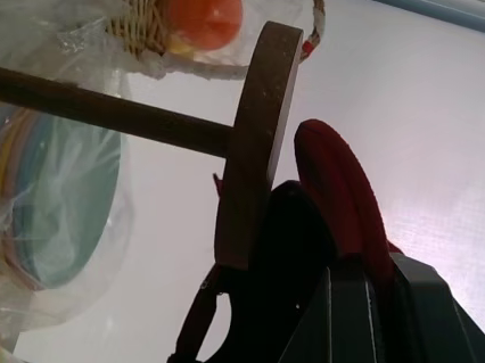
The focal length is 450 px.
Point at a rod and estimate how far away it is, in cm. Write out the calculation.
Position in the image: (64, 100)
Opposite edges: (78, 121), (85, 90)
Size in the image = √((85 - 78)² + (121 - 90)²) = 32 px
Physical size ≈ 1.1 cm
Distance from the camera = focal length · physical size / size in the image = 450 · 1.1 / 32 = 15.5 cm
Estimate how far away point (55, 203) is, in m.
0.383
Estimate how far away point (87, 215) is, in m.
0.456
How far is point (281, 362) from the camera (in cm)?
6.7
